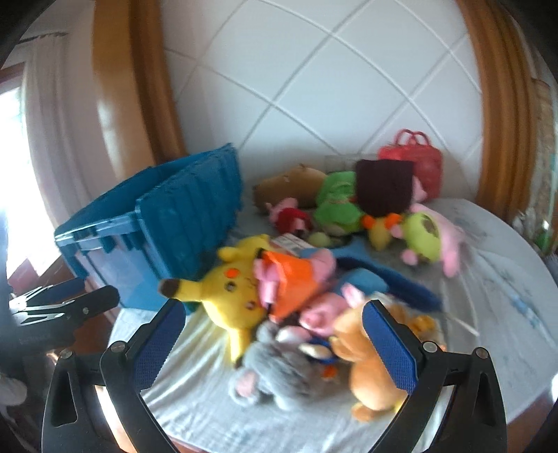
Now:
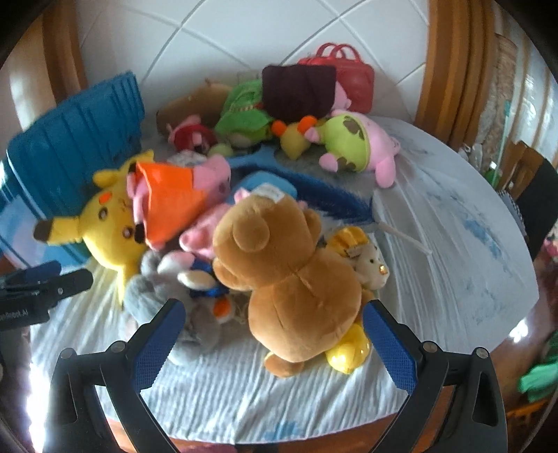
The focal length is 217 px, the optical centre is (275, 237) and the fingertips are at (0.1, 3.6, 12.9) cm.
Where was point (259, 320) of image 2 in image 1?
[361, 380]
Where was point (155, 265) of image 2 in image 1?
[273, 334]
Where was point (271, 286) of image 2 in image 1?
[374, 359]
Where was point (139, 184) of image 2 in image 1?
[268, 270]
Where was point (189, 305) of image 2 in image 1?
[308, 368]
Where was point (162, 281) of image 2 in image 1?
[286, 349]
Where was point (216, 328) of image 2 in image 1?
[321, 385]
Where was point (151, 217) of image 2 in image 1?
[282, 301]
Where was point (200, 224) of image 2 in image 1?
[315, 309]
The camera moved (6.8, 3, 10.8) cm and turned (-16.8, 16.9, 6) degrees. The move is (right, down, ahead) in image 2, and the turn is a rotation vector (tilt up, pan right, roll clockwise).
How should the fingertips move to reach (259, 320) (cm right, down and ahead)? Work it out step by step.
Match in image 1: (361, 380)
Lens distortion: too large to triangulate
Estimated depth ≈ 19.2 cm
Right of the camera ≈ -1.4 cm
Down from the camera ≈ 7.8 cm
From the fingertips = (right, down, depth) − fingertips = (-1.4, 7.8, 19.2) − (0.1, 3.6, 12.9) = (-1.5, 4.2, 6.3) cm
Between the fingers? no
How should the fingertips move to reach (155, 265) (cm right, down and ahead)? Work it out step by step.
Match in image 1: (273, 334)
Lens distortion: too large to triangulate
Estimated depth ≈ 26.8 cm
Right of the camera ≈ -16.7 cm
Down from the camera ≈ 3.9 cm
From the fingertips = (right, down, depth) − fingertips = (-16.7, 3.9, 26.8) − (0.1, 3.6, 12.9) = (-16.8, 0.3, 13.9) cm
Between the fingers? no
